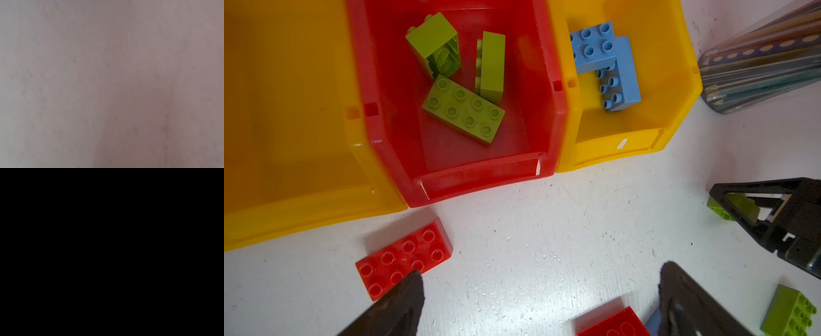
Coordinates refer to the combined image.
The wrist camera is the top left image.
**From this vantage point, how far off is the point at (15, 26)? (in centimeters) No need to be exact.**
10 cm, roughly.

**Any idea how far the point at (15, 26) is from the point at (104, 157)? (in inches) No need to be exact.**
Somewhere around 3 in.

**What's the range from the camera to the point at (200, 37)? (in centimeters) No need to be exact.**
The depth is 9 cm.

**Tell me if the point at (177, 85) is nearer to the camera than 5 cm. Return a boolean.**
false

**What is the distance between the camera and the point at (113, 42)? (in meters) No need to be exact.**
Close to 0.09 m.

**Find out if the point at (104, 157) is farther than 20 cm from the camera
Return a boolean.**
false

